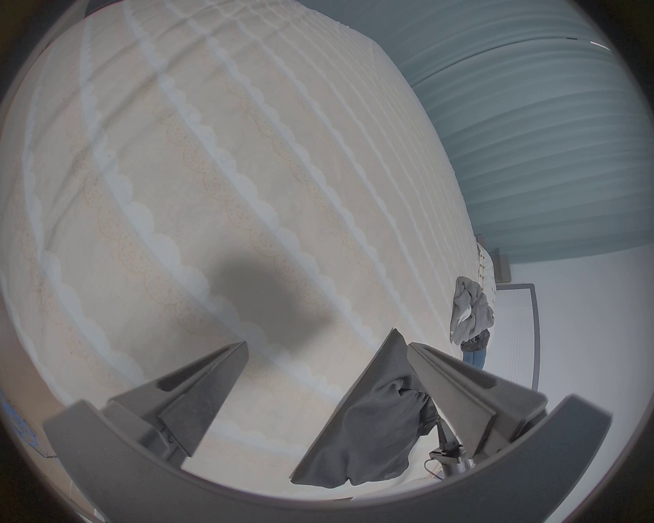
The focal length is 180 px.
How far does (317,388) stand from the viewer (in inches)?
6.05

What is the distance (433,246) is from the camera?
0.374 metres

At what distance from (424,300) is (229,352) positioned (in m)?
0.347

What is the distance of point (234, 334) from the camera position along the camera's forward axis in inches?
4.55

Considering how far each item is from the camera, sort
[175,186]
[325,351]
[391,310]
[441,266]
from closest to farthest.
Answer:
[175,186] < [325,351] < [391,310] < [441,266]

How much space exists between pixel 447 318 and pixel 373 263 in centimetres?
37.1

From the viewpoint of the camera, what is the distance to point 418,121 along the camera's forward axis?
0.520m

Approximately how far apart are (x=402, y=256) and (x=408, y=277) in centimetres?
3.9

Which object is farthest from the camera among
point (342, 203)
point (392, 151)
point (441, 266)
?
point (441, 266)

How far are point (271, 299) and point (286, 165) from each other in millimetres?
124

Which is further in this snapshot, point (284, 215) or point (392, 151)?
point (392, 151)

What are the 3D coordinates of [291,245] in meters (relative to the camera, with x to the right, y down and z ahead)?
(-0.030, -0.015, 0.153)

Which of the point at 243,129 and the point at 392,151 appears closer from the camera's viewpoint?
the point at 243,129

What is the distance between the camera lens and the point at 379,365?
202 mm

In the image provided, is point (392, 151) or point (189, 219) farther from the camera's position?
point (392, 151)

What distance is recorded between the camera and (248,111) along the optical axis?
0.132 meters

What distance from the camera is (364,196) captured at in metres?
0.225

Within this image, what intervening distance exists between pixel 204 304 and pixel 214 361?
5.6cm

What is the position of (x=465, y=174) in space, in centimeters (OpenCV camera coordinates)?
(102.7, -64.8, 100.5)

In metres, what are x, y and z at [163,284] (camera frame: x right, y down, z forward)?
(-0.105, 0.014, 0.089)

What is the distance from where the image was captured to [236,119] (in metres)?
0.125

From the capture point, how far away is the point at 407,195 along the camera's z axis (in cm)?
31.2

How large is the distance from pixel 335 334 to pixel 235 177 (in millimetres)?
172
